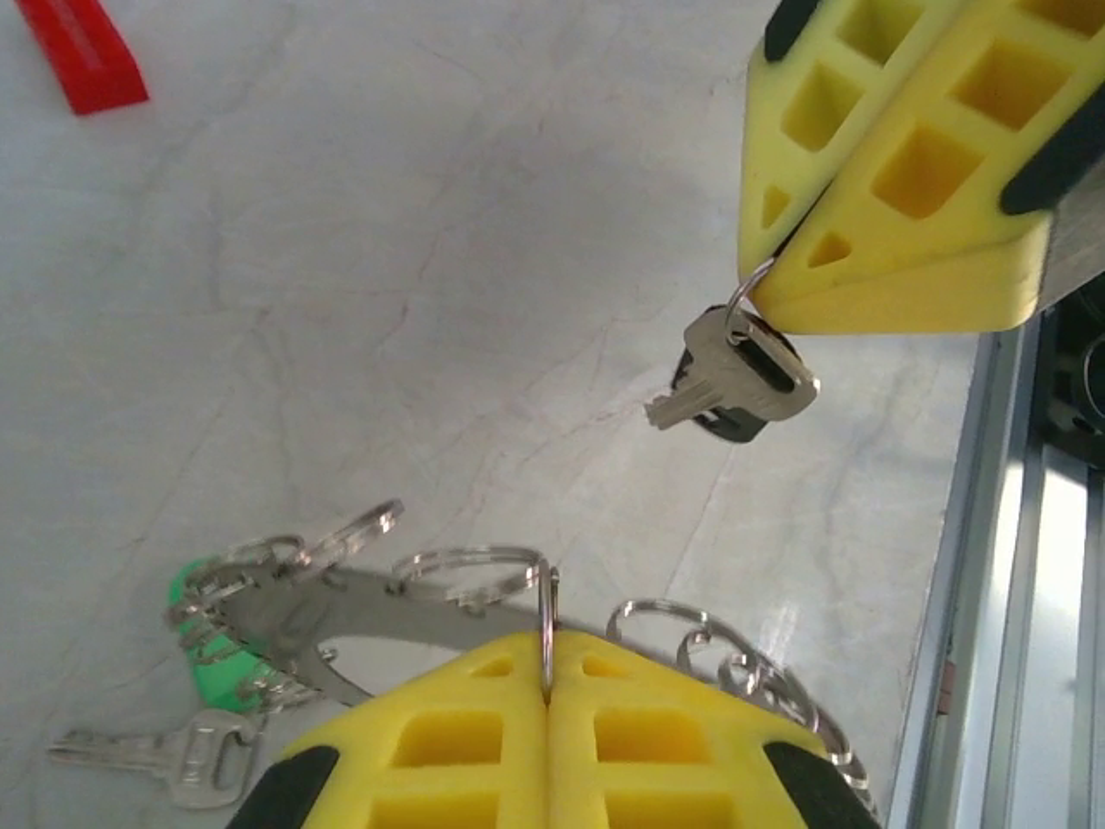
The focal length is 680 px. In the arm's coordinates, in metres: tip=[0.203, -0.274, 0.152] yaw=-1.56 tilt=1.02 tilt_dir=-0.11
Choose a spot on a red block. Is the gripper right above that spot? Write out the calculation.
Red block: at (94, 64)
Where the gripper would land: (467, 760)
Error right in the picture ≈ -0.175 m
Error up in the picture ≈ 0.262 m
Picture right, in the arm's axes = (cos(yaw), sin(yaw)) = (cos(-1.56), sin(-1.56)) = (0.011, -1.000)
Picture up, in the arm's axes = (-sin(yaw), cos(yaw)) = (1.000, 0.011)
Move = error right · picture right + error up · picture up = -0.175 · (0.011, -1.000) + 0.262 · (1.000, 0.011) = (0.260, 0.178) m
Goal = tip + move = (0.203, -0.274) + (0.260, 0.178) = (0.463, -0.096) m
Length of the move = √(0.260² + 0.178²) = 0.315 m
Lined up (within 0.02 m)? 0.315 ≥ 0.02, so no
